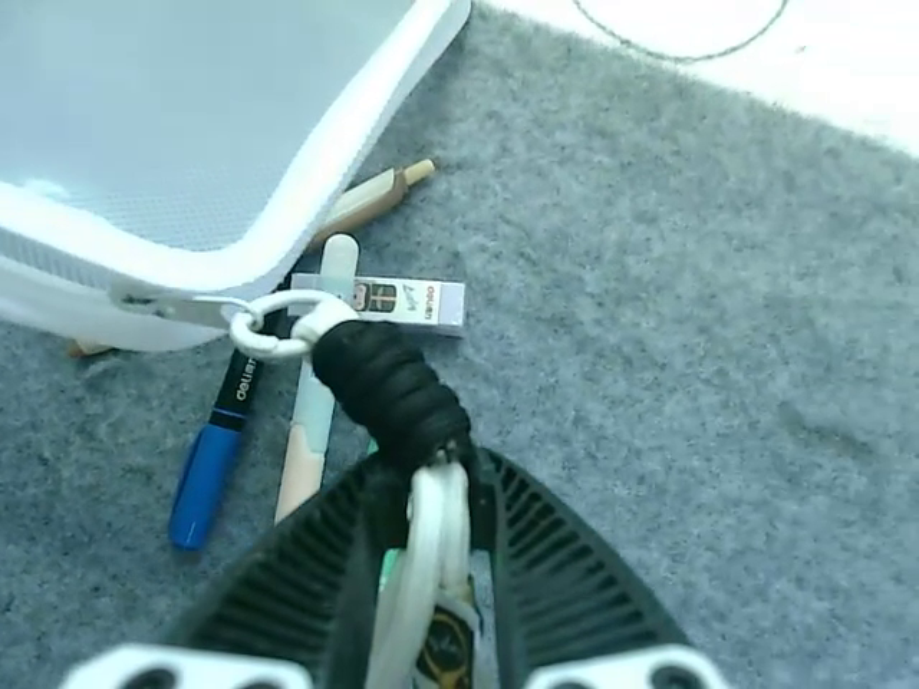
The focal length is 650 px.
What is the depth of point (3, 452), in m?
0.22
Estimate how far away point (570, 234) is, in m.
0.24
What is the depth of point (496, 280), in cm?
23.7
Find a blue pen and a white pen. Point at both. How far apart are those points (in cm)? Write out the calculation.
Blue pen: pixel (216, 448), depth ≈ 20.9 cm
White pen: pixel (313, 405), depth ≈ 20.4 cm
Offset across the image ≈ 3.5 cm
Depth offset = 20.9 - 20.4 = 0.5 cm
Distance = √(offset across the image² + depth offset²) = √(3.5² + 0.5²) = 3.5 cm
